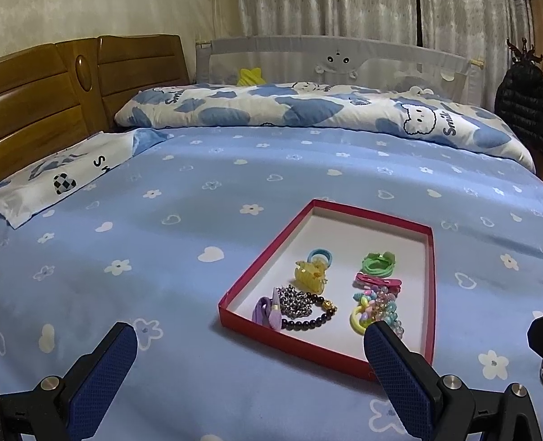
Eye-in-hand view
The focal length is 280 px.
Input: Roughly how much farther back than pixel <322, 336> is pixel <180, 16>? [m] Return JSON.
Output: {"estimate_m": 1.335}
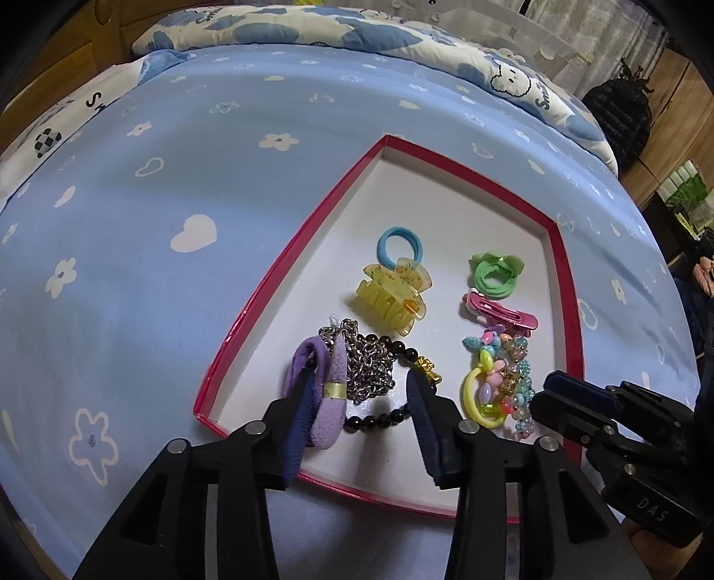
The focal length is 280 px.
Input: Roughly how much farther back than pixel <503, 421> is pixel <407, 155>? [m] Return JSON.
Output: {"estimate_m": 0.110}
